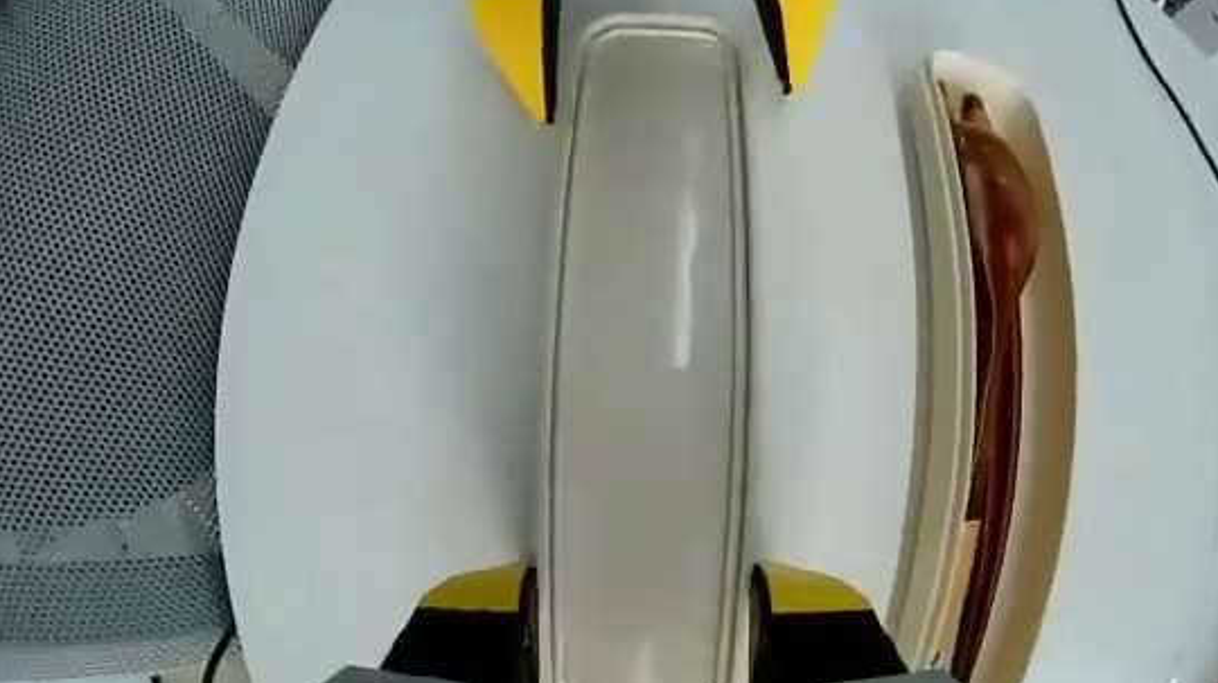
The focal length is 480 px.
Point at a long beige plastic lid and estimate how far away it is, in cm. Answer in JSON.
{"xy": [646, 388], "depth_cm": 12.5}
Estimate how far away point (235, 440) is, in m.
0.128
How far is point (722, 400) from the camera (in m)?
0.124
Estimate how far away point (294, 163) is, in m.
0.139
